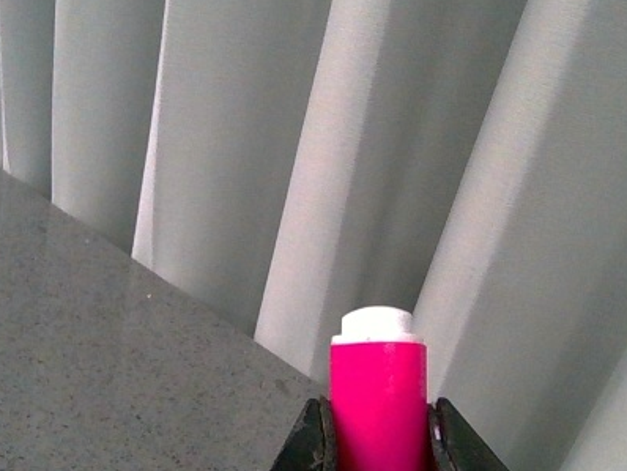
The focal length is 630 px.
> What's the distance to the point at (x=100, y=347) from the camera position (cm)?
44.0 cm
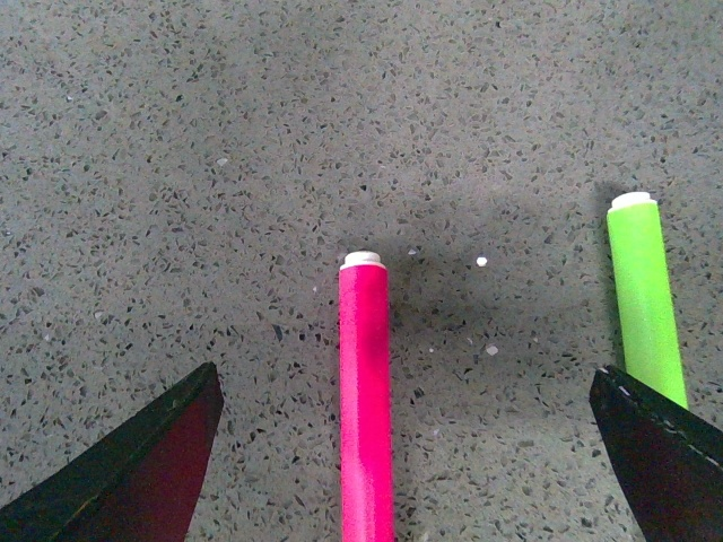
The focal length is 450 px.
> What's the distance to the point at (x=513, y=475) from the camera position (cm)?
13.6 cm
